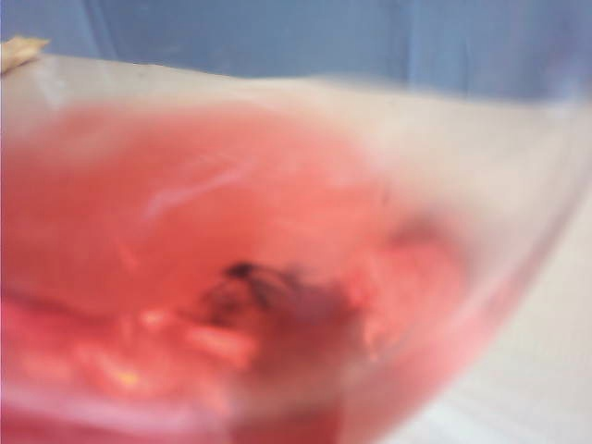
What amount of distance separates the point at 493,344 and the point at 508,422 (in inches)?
1.84

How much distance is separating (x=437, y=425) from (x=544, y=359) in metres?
0.078

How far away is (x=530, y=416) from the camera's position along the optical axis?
21.8 cm

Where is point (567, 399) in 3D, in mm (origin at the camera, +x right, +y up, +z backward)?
(141, -95, -224)

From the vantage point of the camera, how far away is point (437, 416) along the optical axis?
22.2 cm

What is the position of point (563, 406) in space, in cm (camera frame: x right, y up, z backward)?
(13.8, -9.8, -22.1)

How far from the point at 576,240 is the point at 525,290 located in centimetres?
7.3

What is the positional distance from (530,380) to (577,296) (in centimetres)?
7.8

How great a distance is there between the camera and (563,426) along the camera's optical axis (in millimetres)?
213

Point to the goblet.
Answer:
(232, 232)

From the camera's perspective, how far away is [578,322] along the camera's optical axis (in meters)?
0.260

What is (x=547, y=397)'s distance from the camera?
0.225 meters

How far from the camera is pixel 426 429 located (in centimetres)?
21.7

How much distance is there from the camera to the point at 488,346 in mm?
252

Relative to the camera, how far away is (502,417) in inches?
8.61
